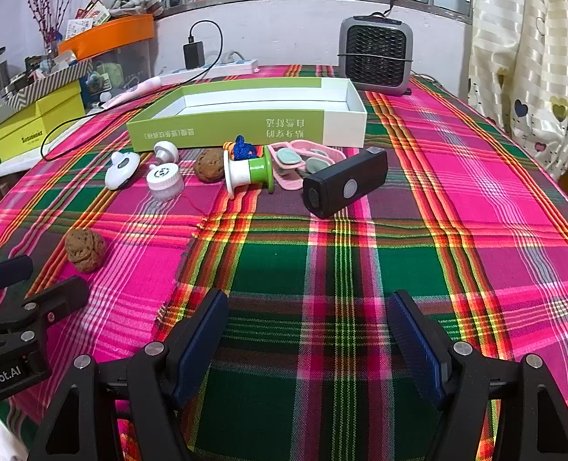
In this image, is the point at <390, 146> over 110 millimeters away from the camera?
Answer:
yep
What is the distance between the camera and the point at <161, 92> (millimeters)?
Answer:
Looks like 475 millimeters.
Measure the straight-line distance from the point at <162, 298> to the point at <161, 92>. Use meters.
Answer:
About 0.512 meters.
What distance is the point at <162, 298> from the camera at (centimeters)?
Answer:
12.9 centimeters.
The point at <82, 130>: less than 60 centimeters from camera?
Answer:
yep
